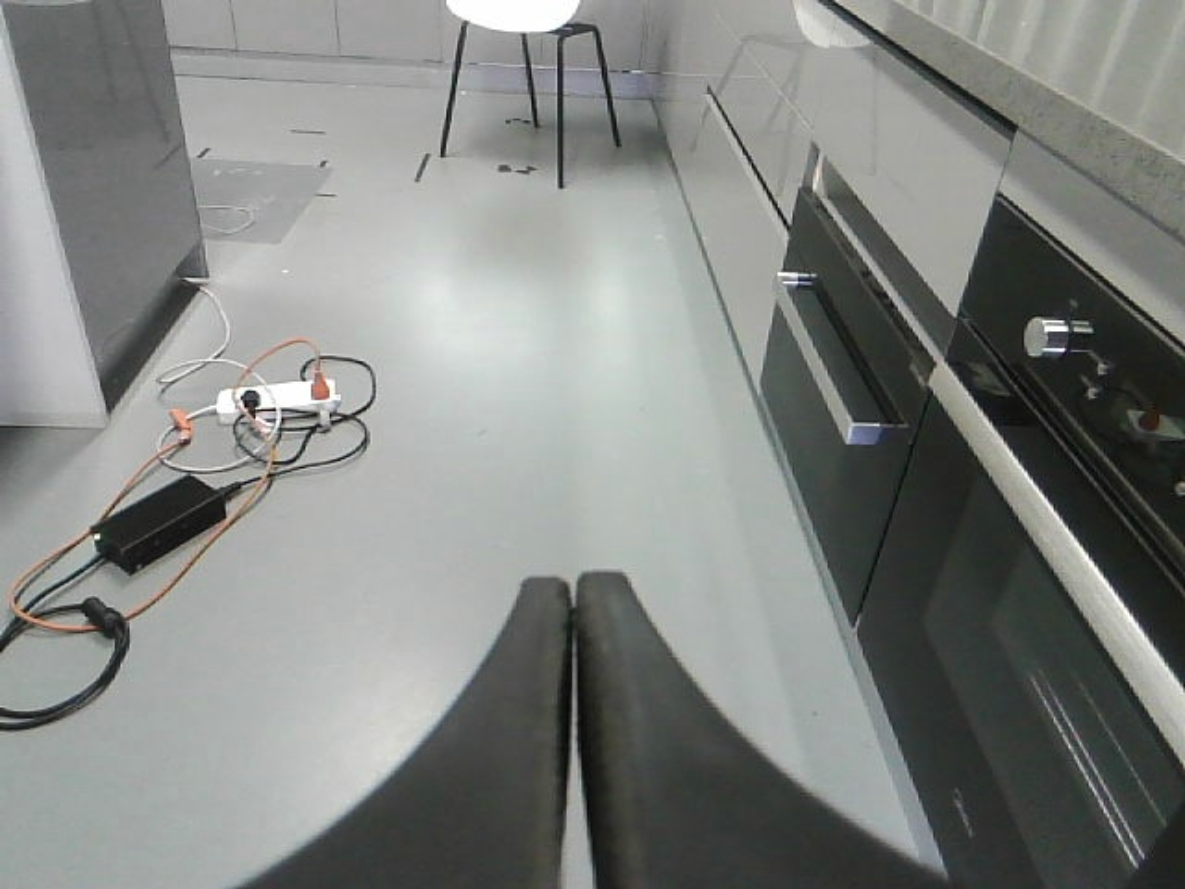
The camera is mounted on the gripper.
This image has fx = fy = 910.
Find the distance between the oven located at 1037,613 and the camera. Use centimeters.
77.8

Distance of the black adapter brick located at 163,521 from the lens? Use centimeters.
139.7

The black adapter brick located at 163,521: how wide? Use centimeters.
9.5

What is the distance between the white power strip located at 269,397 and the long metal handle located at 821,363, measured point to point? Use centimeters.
102.7

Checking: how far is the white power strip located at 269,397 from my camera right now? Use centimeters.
172.4

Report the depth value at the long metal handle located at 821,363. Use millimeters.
1239

